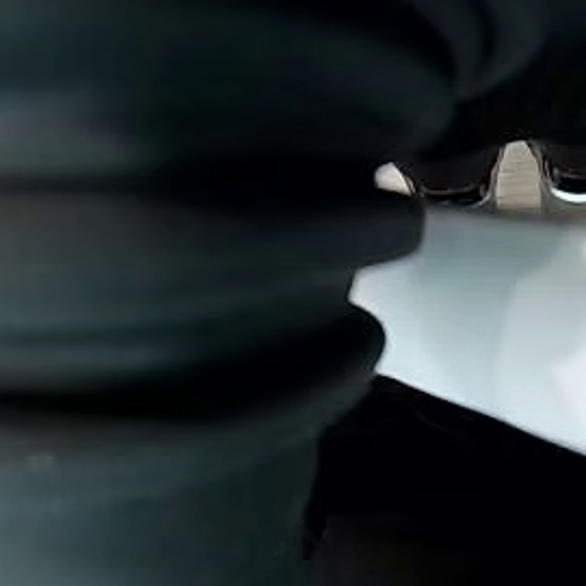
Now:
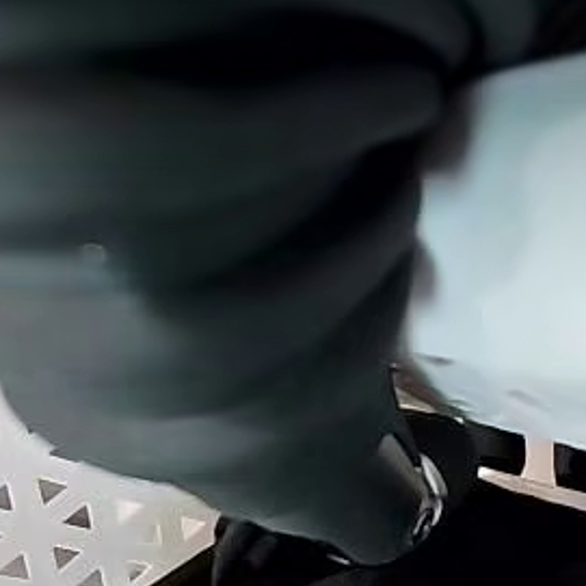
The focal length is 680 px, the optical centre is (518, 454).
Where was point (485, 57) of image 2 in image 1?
moved
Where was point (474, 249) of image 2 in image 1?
moved
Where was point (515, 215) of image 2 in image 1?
moved
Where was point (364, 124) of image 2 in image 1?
moved
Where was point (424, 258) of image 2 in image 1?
moved
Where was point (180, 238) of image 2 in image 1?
moved
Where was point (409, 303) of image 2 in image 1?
moved
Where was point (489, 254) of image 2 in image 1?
moved
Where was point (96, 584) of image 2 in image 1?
out of view
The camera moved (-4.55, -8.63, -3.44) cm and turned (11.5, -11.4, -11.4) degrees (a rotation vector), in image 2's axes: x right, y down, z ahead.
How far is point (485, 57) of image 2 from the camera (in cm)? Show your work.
Same point in image 1: it moved, so can't triangulate
Depth ≈ 6.1 cm
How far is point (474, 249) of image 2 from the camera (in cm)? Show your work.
Same point in image 1: it moved, so can't triangulate
Depth ≈ 6.5 cm
